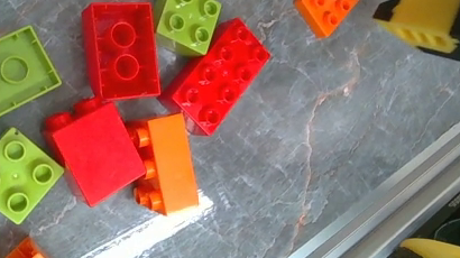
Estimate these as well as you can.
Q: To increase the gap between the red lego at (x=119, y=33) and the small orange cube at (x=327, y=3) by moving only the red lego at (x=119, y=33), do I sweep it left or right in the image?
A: Left.
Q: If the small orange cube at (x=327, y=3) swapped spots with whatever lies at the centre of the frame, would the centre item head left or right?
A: Right.
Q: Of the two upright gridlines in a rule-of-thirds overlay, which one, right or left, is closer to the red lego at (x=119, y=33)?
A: Left.
